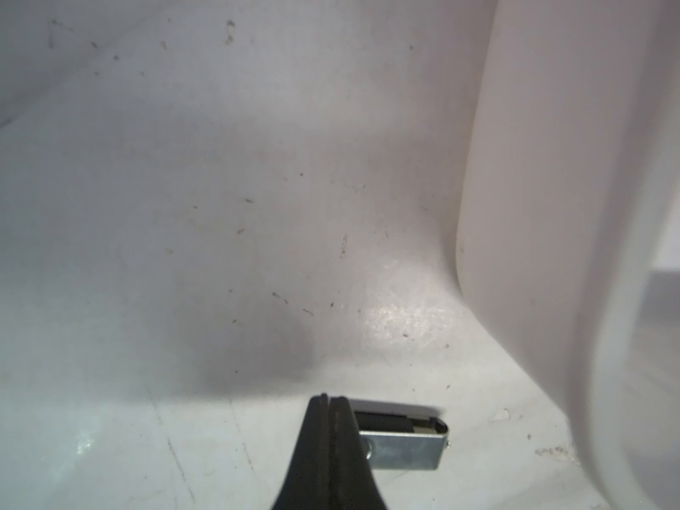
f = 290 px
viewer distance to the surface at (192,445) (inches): 4.4
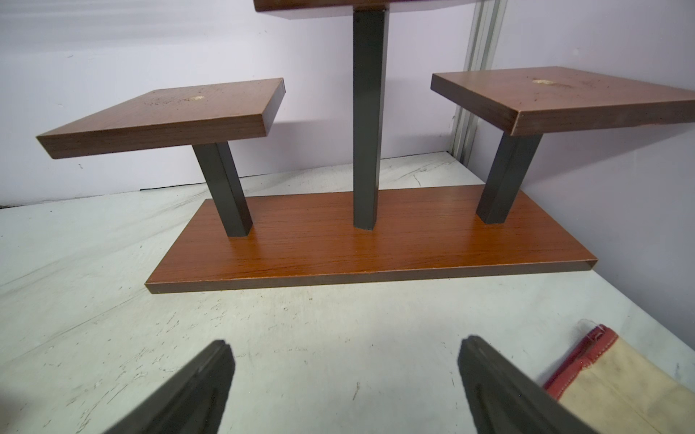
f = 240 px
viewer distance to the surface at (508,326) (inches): 8.5
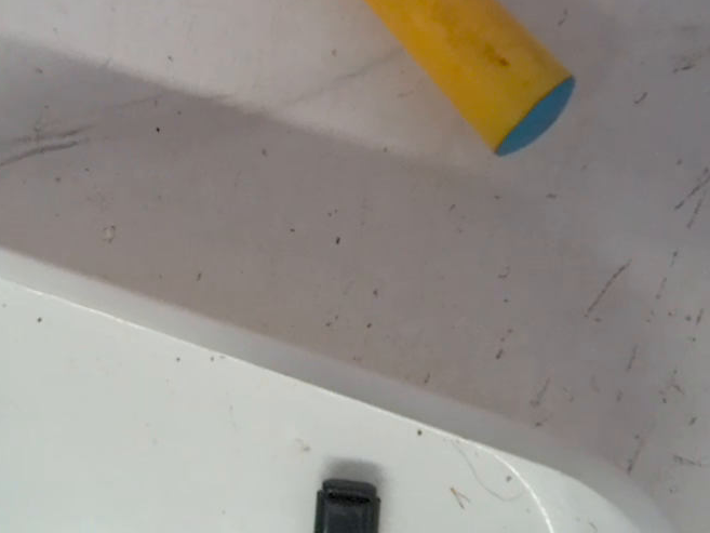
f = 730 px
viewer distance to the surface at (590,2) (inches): 8.2
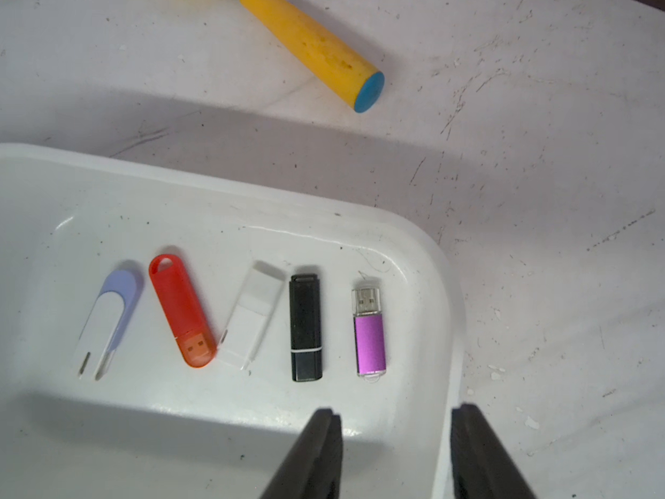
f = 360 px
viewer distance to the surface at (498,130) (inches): 8.5
